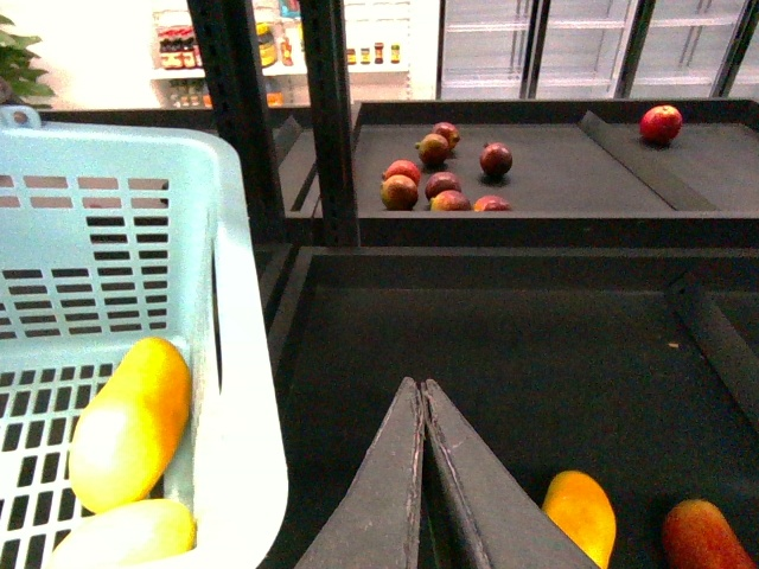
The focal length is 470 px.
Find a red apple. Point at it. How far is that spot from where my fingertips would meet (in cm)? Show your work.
Where the fingertips would meet: pixel (417, 396), depth ~ 10.0 cm
Red apple: pixel (661, 122), depth ~ 118.2 cm
Ahead = object depth - fingertip depth = 118.2 - 10.0 = 108.2 cm
Right of the fingertips ~ 70.3 cm
Down from the fingertips ~ -44.6 cm
Distance = sqrt(ahead**2 + right**2 + down**2) = sqrt(108.2**2 + 70.3**2 + (-44.6)**2) = 136.5 cm
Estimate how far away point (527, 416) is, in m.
0.592
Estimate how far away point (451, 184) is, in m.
0.992
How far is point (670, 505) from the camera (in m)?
0.489
